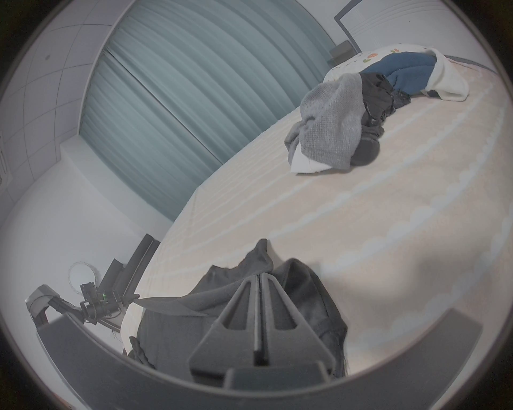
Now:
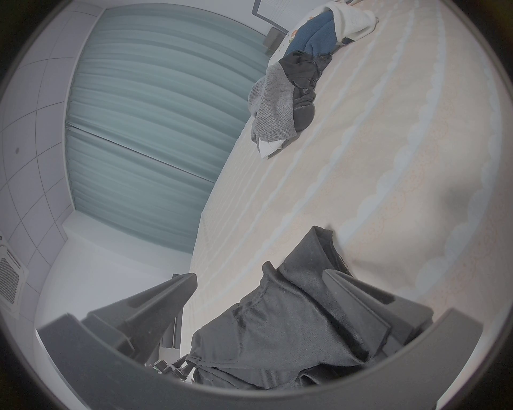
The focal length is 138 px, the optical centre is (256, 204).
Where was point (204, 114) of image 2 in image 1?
[241, 92]
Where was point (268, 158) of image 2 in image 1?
[297, 175]
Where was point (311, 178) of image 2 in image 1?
[352, 243]
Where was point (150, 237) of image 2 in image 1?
[138, 190]
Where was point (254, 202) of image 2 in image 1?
[261, 220]
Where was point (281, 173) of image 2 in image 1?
[310, 207]
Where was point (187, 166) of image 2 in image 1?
[203, 136]
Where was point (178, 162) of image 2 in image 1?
[195, 128]
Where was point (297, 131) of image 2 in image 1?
[351, 165]
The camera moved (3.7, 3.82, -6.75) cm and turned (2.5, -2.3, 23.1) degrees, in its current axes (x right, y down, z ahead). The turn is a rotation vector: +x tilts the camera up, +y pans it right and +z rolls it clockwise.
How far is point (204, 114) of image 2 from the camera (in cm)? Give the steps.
Match in image 1: (241, 92)
Lens distortion: too large to triangulate
Depth by eye ≈ 117.4 cm
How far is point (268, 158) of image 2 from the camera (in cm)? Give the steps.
Match in image 1: (297, 175)
Lens distortion: small
Corrected for the turn = (297, 175) rotated by (-2.5, 2.3, -23.1) degrees = (289, 166)
Disparity in x = 289 - 268 = 21 px
Pixels from centre = 289 - 256 = 33 px
Depth = (focal length × move right - pixels from centre × move ahead) / disparity = (138 × 3.7 - 33 × (-6.75)) / 21 = (510.6 - (-222.75)) / 21 = 733.35 / 21 = 34.9 cm
